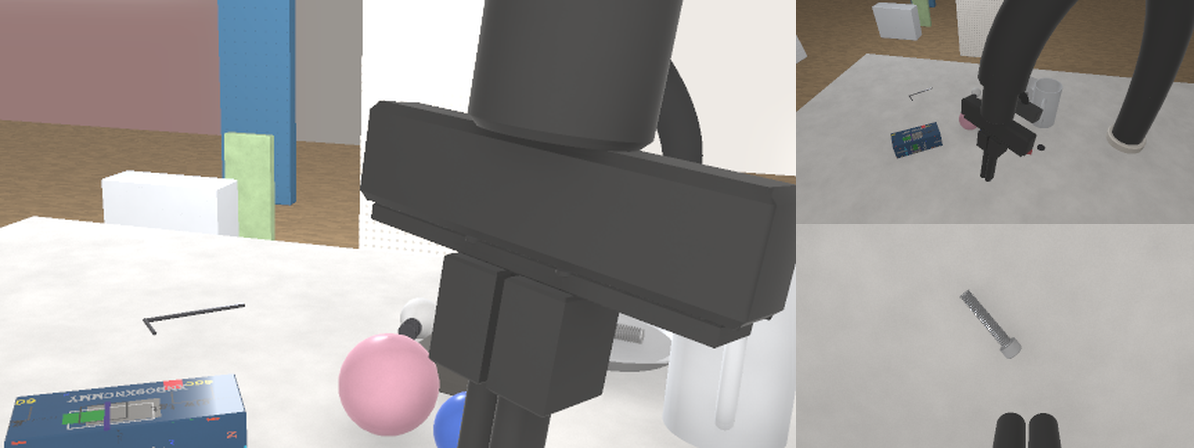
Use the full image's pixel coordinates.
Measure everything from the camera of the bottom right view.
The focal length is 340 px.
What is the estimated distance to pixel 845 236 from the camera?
0.158 meters

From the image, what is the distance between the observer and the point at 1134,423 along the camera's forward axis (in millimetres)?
175

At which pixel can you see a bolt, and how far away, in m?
(992, 325), 0.158 m

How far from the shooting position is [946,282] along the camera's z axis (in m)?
0.160

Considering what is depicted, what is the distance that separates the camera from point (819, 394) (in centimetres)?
19.6

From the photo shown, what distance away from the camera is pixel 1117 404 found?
172 millimetres

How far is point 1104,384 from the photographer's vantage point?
169 mm

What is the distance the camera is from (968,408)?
18.6 cm

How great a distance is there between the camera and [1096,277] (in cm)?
14.8
